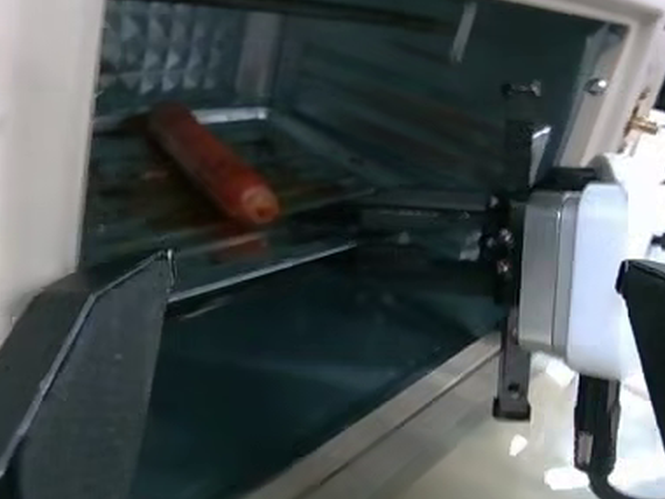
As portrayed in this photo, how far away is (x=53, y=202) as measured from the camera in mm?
102

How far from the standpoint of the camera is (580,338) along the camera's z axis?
0.201 m

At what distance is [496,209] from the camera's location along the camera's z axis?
0.226 meters

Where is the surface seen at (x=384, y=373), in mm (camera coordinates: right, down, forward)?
(23, 55, 309)

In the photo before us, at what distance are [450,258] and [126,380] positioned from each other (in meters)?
0.171

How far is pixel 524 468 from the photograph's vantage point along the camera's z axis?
0.305 metres

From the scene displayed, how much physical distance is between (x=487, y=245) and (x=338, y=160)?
0.239 metres

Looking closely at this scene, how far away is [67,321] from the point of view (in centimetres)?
7.4

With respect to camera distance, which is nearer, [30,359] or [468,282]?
[30,359]

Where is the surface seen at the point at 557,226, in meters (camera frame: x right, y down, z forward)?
(0.065, -0.007, 0.198)

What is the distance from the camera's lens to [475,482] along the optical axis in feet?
0.947

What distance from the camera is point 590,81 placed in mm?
310

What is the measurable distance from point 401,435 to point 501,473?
0.051 meters

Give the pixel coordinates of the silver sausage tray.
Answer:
(314, 189)

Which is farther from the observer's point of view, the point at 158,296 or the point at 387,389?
the point at 387,389

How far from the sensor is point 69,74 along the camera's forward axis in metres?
0.096

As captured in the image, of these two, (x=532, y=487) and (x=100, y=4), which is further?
(x=532, y=487)

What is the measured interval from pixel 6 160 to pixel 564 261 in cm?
15.2
